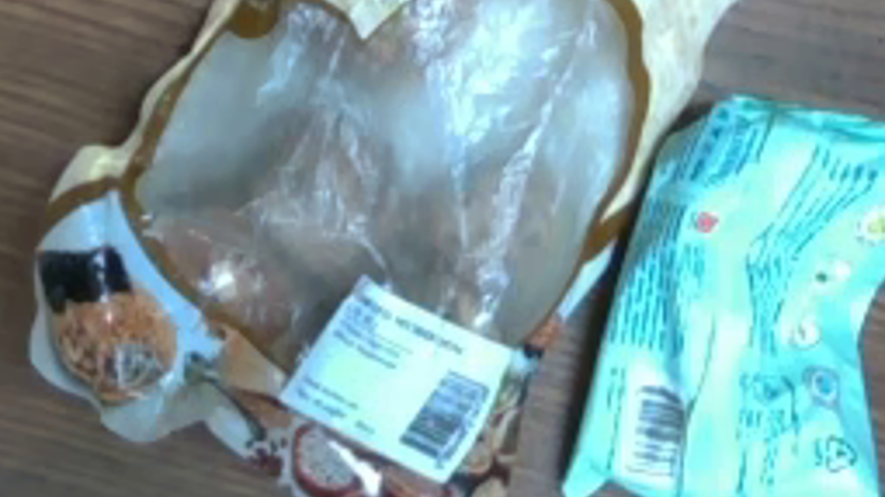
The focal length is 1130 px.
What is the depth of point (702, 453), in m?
0.29
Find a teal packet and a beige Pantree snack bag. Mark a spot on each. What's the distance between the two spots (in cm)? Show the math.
Teal packet: pixel (799, 196), depth ≈ 28.5 cm
Beige Pantree snack bag: pixel (321, 255), depth ≈ 27.6 cm
Offset in the image plane ≈ 12.2 cm
Depth offset = 28.5 - 27.6 = 0.9 cm
Straight-line distance = sqrt(offset in the image plane^2 + depth offset^2) = sqrt(12.2^2 + 0.9^2) = 12.2 cm
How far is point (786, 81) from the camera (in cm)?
32.1
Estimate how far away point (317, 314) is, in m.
0.28
